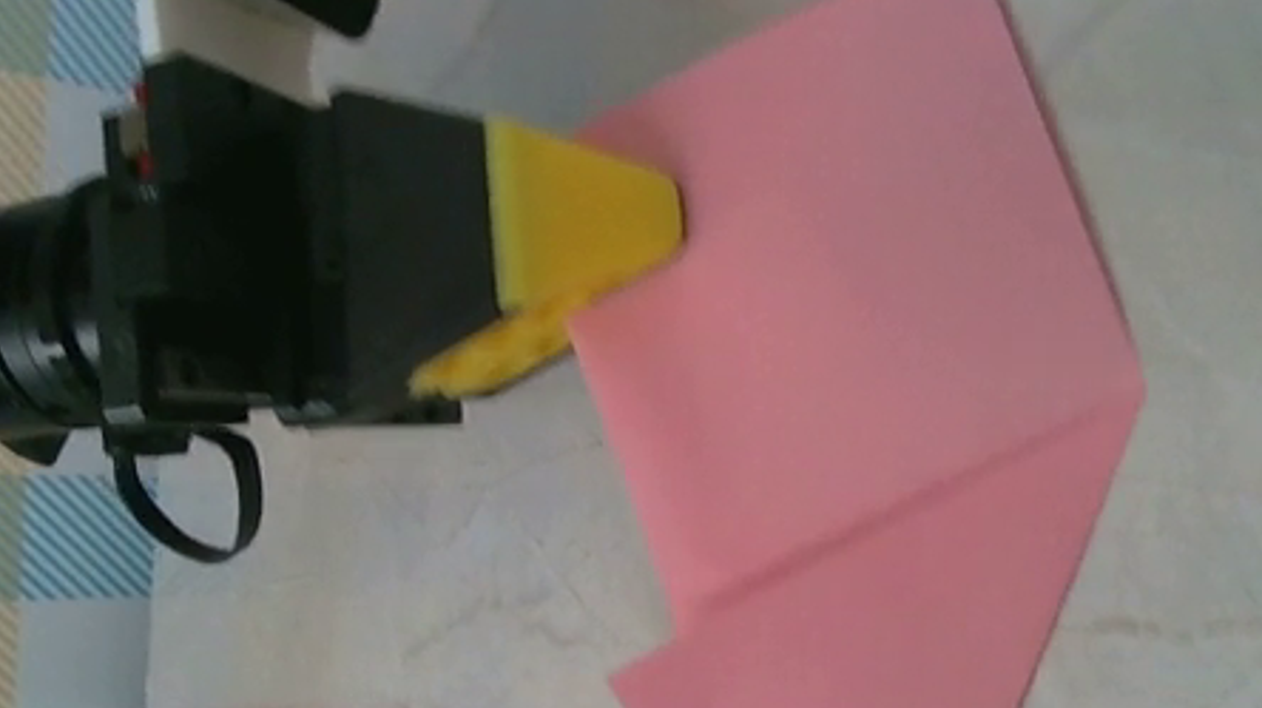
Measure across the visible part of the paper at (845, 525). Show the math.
True size: about 9.0 cm
Edge pixels: (669, 593), (1131, 416)
Size in pixels = sqrt((1131 - 669)^2 + (593 - 416)^2) = 495 px
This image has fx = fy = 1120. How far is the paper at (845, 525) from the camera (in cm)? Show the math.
Distance from the camera = focal length * true size / size in pixels = 1120 * 9.0 / 495 = 20.4 cm
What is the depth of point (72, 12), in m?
0.738
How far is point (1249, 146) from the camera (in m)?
0.153
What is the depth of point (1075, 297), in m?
0.174
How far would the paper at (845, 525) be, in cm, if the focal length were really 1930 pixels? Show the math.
Distance from the camera = focal length * true size / size in pixels = 1930 * 9.0 / 495 = 35.1 cm
